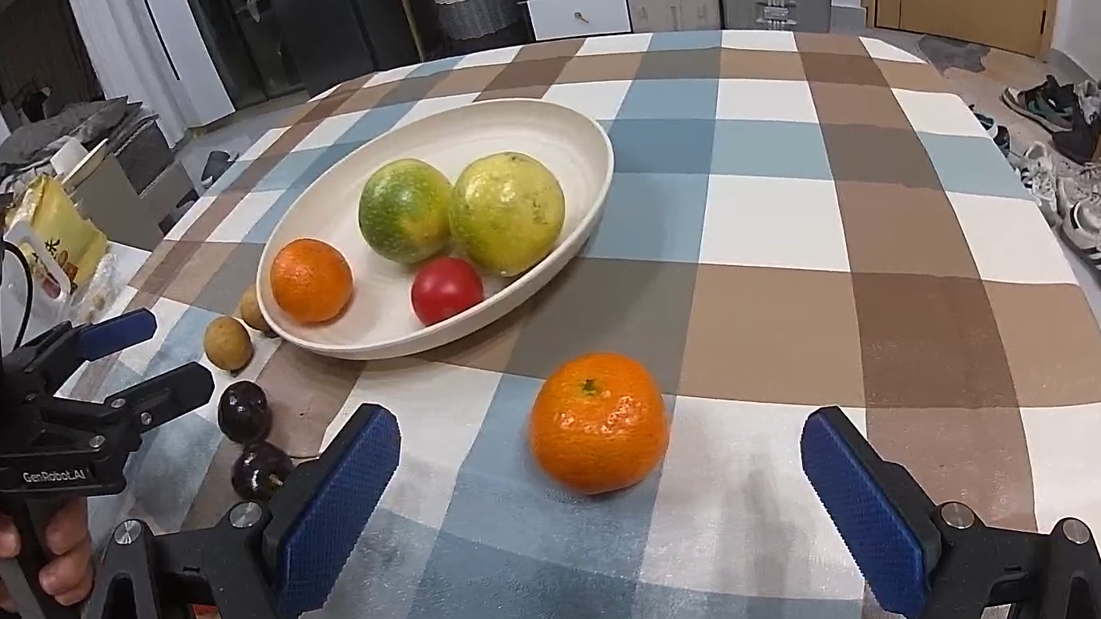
[request] Tell me the width of the red tomato in the real world. Give it in mm. No need to be exact.
[reply] 30mm
[request] Between the cream plate and the red tomato, which is further from where the shot was taken?
[reply] the cream plate
